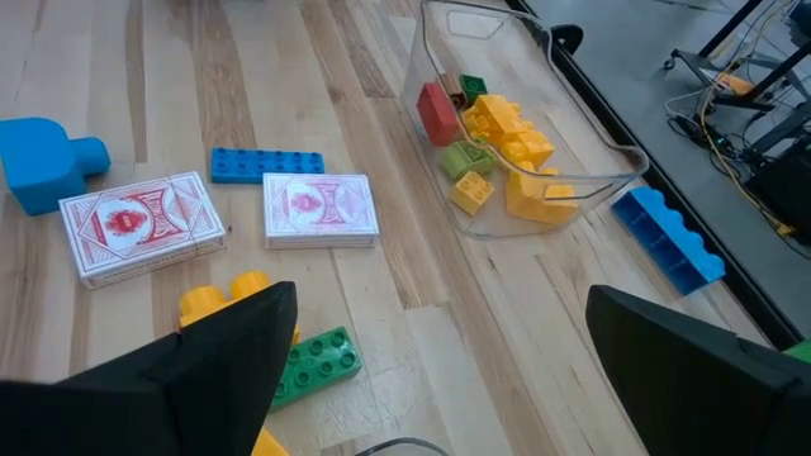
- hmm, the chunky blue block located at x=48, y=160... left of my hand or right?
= left
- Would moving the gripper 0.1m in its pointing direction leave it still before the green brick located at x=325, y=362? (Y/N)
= Y
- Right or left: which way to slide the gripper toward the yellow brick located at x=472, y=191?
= right
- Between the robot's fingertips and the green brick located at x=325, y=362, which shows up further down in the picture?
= the green brick located at x=325, y=362
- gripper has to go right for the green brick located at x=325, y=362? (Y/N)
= N
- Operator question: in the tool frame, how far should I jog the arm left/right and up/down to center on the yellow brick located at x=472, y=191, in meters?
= right by 0.05 and down by 0.05
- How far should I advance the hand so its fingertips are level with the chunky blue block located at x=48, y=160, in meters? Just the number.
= 0.19
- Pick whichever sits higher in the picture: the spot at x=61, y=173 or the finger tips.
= the spot at x=61, y=173
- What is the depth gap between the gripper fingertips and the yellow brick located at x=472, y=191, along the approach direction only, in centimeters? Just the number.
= 29
